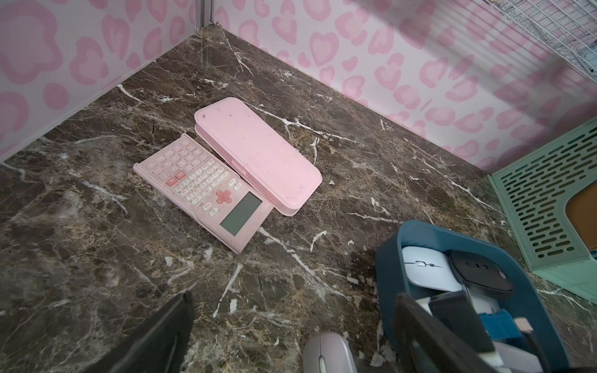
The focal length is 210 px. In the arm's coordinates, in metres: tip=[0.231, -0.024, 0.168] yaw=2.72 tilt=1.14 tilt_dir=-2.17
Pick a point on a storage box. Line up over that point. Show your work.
Storage box: pixel (387, 261)
Where the gripper would land: (239, 330)
Offset right in the image ≈ 0.175 m
Offset up in the image ≈ 0.071 m
Image right, in the arm's axes = (cos(yaw), sin(yaw)) = (cos(2.72), sin(2.72)) = (-0.912, 0.409)
Image up, in the arm's axes = (-sin(yaw), cos(yaw)) = (-0.409, -0.912)
Move = offset right × image right + offset up × image up = 0.175 × (-0.912, 0.409) + 0.071 × (-0.409, -0.912) = (-0.189, 0.007) m
New position = tip + move = (0.231, -0.024) + (-0.189, 0.007) = (0.042, -0.017) m
Distance to move = √((-0.189)² + 0.007²) = 0.189 m
Lined up already (within 0.02 m)? 0.189 ≥ 0.02, so no
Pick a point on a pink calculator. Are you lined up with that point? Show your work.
Pink calculator: pixel (200, 184)
Where the gripper would land: (239, 330)
Offset right in the image ≈ -0.072 m
Offset up in the image ≈ 0.143 m
Image right, in the arm's axes = (cos(yaw), sin(yaw)) = (cos(2.72), sin(2.72)) = (-0.912, 0.409)
Image up, in the arm's axes = (-sin(yaw), cos(yaw)) = (-0.409, -0.912)
Move = offset right × image right + offset up × image up = -0.072 × (-0.912, 0.409) + 0.143 × (-0.409, -0.912) = (0.007, -0.160) m
New position = tip + move = (0.231, -0.024) + (0.007, -0.160) = (0.238, -0.184) m
Distance to move = √(0.007² + (-0.160)²) = 0.160 m
Lined up (within 0.02 m)? 0.160 ≥ 0.02, so no
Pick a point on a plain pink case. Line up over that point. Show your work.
Plain pink case: pixel (258, 151)
Where the gripper would land: (239, 330)
Offset right in the image ≈ -0.007 m (as if seen from straight overhead; perspective puts the point's pixel right of the landing spot)
Offset up in the image ≈ 0.204 m
Image right, in the arm's axes = (cos(yaw), sin(yaw)) = (cos(2.72), sin(2.72)) = (-0.912, 0.409)
Image up, in the arm's axes = (-sin(yaw), cos(yaw)) = (-0.409, -0.912)
Move = offset right × image right + offset up × image up = -0.007 × (-0.912, 0.409) + 0.204 × (-0.409, -0.912) = (-0.077, -0.189) m
New position = tip + move = (0.231, -0.024) + (-0.077, -0.189) = (0.154, -0.213) m
Distance to move = √((-0.077)² + (-0.189)²) = 0.204 m
Lined up already (within 0.02 m)? 0.204 ≥ 0.02, so no
